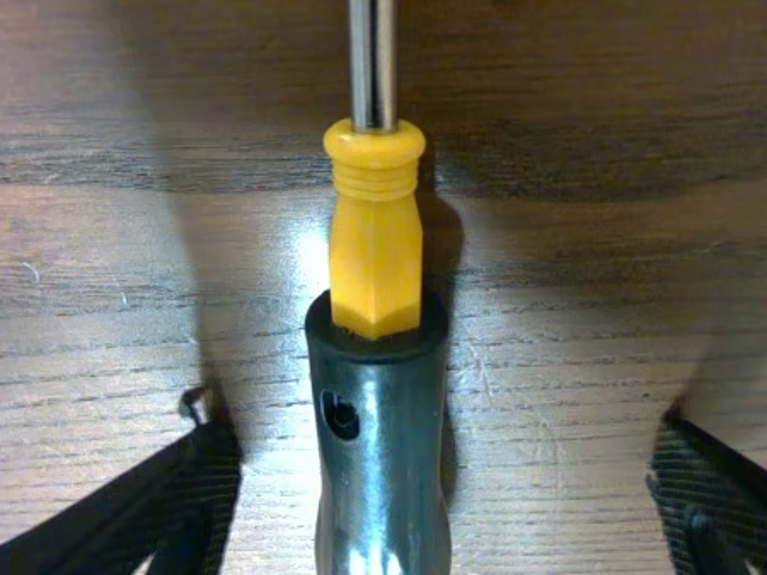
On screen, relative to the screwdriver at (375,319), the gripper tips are lower.
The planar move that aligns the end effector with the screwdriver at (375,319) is 0.7 cm to the left and 3.9 cm up.
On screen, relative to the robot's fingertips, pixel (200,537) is lower.
